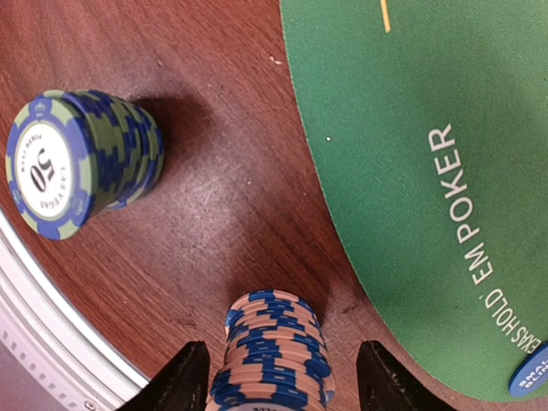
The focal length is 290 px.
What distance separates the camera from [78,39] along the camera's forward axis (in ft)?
0.301

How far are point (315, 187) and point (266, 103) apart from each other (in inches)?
1.33

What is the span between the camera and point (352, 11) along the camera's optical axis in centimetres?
8.2

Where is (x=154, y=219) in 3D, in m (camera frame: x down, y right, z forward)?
(0.006, -0.050, 0.109)

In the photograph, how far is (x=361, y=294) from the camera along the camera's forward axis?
111 mm

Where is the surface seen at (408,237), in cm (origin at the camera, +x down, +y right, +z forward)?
(1.3, 4.9, 10.1)

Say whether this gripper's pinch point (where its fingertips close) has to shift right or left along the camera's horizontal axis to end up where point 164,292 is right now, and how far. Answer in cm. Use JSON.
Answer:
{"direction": "left", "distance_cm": 5.2}

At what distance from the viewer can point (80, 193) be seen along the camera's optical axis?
0.061 metres

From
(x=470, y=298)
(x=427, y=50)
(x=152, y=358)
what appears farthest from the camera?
(x=152, y=358)

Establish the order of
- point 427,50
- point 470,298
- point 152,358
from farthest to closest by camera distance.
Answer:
point 152,358 > point 470,298 > point 427,50

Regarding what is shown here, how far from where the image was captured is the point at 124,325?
0.126 m

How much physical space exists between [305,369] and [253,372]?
16mm

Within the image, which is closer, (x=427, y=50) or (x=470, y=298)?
(x=427, y=50)

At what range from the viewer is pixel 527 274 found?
102 millimetres

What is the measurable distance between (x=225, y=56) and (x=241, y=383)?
0.105 metres

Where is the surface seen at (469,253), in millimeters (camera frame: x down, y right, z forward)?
(21, 79, 101)

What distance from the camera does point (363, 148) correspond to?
0.310 ft

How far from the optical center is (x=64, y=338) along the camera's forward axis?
13.5 cm

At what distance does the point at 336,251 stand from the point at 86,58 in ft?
0.429

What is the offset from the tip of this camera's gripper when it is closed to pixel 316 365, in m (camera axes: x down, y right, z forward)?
(-0.003, 0.010, -0.010)

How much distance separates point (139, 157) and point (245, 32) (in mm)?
56

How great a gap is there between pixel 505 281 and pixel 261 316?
0.112m

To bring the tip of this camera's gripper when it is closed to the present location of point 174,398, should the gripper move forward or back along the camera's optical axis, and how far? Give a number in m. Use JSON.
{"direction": "back", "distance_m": 0.032}

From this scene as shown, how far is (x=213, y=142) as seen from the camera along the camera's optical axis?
0.328ft

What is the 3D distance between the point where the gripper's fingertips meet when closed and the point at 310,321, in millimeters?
18
